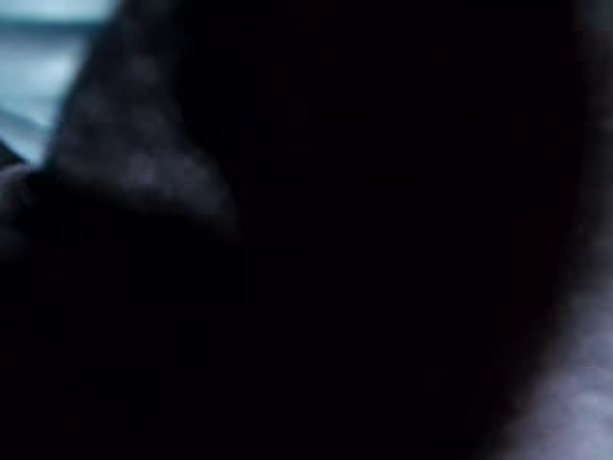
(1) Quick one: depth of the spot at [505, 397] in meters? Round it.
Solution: approx. 0.04 m
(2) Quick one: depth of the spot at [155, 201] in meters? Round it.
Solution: approx. 0.05 m
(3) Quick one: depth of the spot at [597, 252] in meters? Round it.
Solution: approx. 0.04 m
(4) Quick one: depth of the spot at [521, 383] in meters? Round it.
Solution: approx. 0.04 m
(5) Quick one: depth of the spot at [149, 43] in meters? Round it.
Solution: approx. 0.05 m
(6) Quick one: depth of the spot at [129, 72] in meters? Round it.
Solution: approx. 0.05 m
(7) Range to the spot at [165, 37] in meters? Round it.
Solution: approx. 0.05 m
